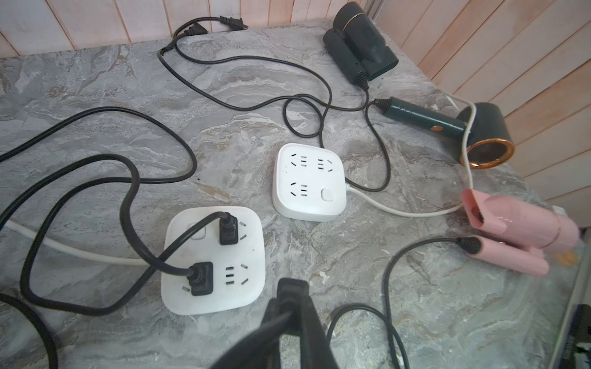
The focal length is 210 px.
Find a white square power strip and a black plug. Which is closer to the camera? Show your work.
White square power strip: pixel (308, 173), depth ≈ 27.1 cm
Black plug: pixel (228, 223), depth ≈ 19.9 cm
Comparison: 19.9 < 27.1
Answer: black plug
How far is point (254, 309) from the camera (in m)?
0.220
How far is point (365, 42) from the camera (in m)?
0.411
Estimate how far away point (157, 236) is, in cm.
22.5
